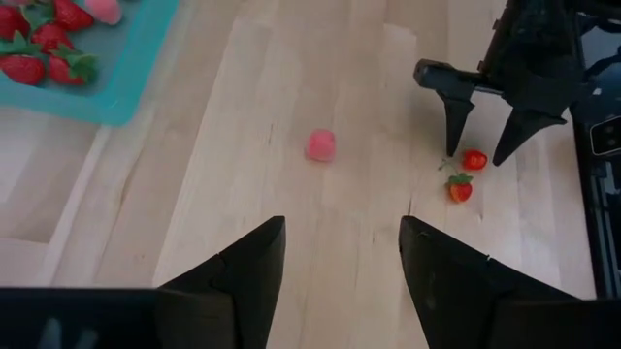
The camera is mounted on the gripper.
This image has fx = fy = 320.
Query: the 3d offset from hand to the red strawberry at (72,17) in hand frame
Result: 261 mm to the left, 102 mm up, 262 mm forward
Query: Compute the distance along the gripper's forward axis from the finger tips to the pink berry at (322,141).
Result: 221 mm
